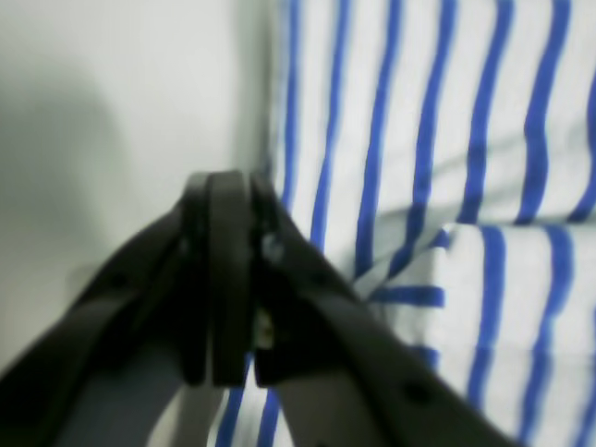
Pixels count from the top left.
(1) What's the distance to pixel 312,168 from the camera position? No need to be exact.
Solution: 20 cm
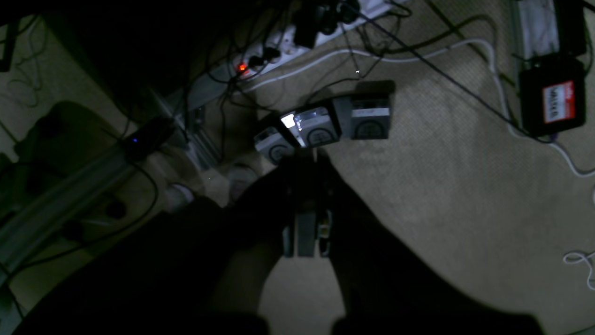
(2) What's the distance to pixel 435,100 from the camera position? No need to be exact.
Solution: 54 cm
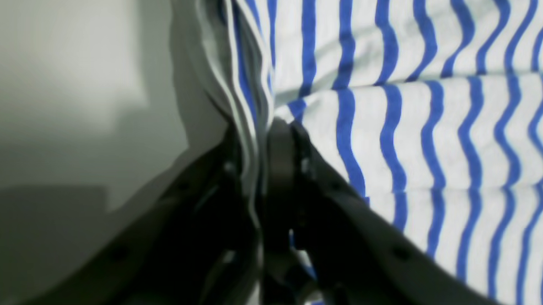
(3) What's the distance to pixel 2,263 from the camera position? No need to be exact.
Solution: 12 cm
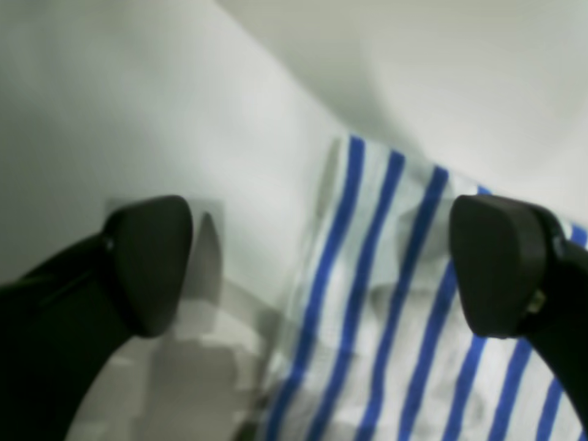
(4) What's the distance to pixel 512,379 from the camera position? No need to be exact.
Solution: 13 cm
